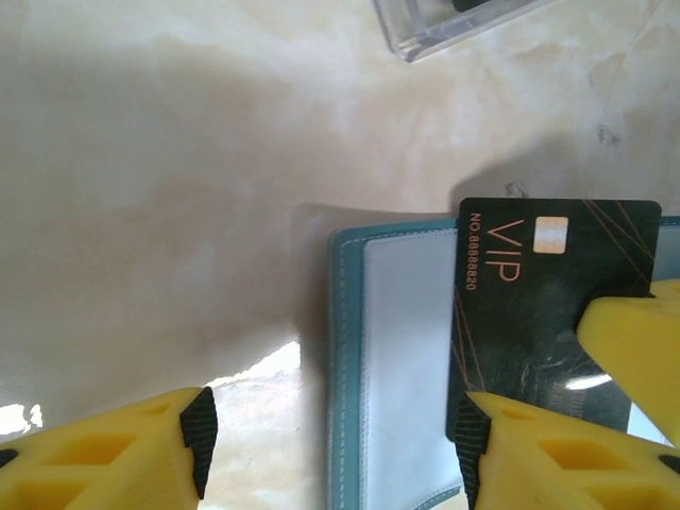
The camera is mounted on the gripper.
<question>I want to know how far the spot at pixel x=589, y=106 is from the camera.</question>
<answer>15.6 centimetres</answer>
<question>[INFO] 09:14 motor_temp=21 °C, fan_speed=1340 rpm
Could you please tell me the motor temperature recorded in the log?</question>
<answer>The motor temperature recorded was 21 °C.</answer>
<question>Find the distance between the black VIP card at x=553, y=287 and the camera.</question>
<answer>12.8 centimetres</answer>
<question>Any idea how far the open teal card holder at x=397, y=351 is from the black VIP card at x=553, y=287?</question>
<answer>5.1 centimetres</answer>
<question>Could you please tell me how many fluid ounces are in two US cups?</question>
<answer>16 US fluid ounces</answer>
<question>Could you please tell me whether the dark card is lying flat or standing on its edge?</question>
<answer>Lying flat</answer>
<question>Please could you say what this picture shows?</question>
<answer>It shows a close view of yellow gripper parts around a black VIP card and a teal-edged item on a shiny marbled surface.</answer>
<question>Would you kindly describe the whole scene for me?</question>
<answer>A black card with copper-coloured lettering rests over a teal-edged, pale-centred item with stitching, on a glossy, marble-patterned surface. Yellow gripper parts with black pads reach in from the bottom, and another yellow part overlaps the card on the right. The corner of a clear plastic object shows at the top.</answer>
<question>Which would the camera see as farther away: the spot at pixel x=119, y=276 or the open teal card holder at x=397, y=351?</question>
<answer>the open teal card holder at x=397, y=351</answer>
